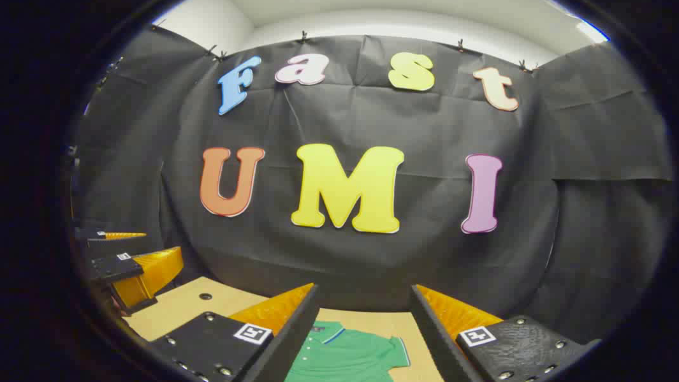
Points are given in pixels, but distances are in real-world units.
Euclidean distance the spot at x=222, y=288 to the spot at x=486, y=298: 106cm.
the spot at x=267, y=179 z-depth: 69cm.
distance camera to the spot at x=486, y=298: 54cm.
